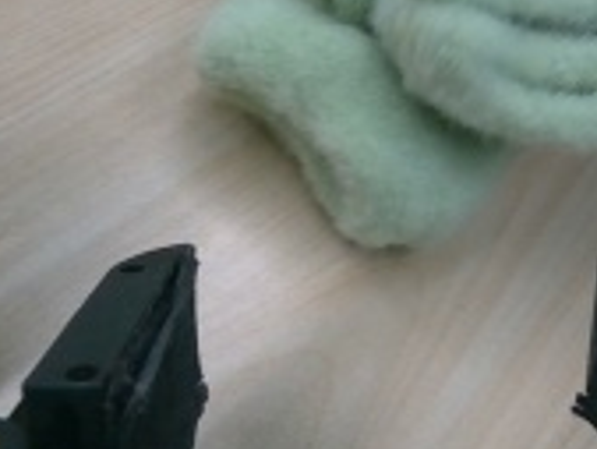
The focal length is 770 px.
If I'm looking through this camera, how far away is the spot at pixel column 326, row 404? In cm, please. It's about 14.2 cm away.
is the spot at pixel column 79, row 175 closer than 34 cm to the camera yes
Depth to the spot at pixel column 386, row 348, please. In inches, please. Roughly 6.0 in from the viewpoint.
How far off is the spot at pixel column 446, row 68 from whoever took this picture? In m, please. Around 0.134 m.
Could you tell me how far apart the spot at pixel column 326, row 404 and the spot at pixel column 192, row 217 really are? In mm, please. That's roughly 47 mm.
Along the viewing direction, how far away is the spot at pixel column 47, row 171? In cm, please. That's 15.6 cm.
